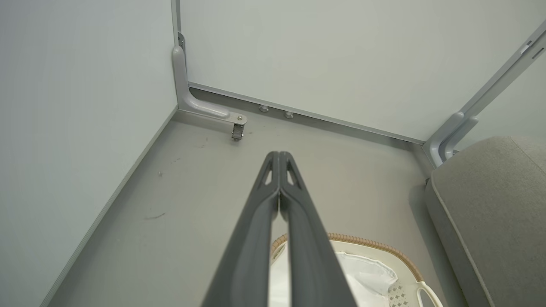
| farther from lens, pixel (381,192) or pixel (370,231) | pixel (381,192) |
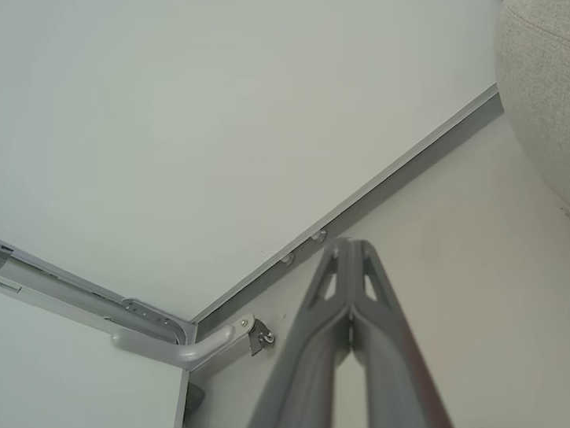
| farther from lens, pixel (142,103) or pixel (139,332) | pixel (139,332) |
